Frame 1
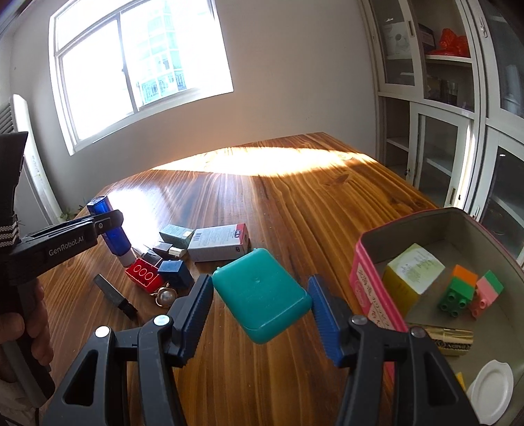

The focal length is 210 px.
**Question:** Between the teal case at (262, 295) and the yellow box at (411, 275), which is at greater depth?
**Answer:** the yellow box

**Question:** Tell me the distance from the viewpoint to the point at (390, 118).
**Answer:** around 1.200 meters

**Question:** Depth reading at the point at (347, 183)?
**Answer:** around 0.394 meters

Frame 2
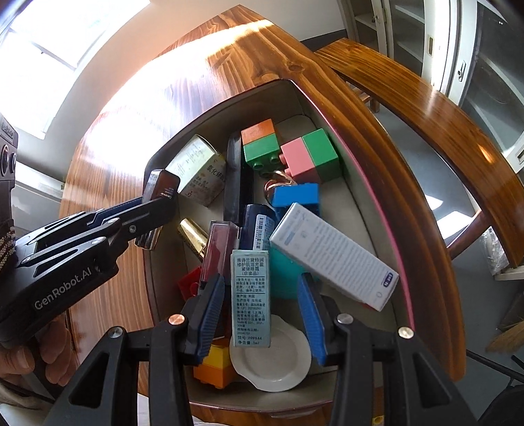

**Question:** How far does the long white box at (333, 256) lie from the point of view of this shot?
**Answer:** around 0.101 meters

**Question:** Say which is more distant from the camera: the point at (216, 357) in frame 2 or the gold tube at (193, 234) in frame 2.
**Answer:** the gold tube at (193, 234) in frame 2

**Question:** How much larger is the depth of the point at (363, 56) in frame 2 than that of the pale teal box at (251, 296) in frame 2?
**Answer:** around 0.430 meters

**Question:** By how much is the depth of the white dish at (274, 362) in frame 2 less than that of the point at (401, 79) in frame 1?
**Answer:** 0.828 meters

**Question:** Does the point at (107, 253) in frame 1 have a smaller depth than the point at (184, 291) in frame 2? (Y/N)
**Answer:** N

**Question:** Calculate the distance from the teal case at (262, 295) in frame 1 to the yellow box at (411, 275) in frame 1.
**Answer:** around 0.133 meters

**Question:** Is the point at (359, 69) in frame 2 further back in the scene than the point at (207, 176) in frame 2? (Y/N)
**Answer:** Y

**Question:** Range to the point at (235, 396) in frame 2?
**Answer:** around 0.117 meters

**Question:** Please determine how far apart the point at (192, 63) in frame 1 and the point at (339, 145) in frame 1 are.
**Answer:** around 1.095 meters

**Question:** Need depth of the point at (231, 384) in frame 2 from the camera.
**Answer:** around 0.143 meters

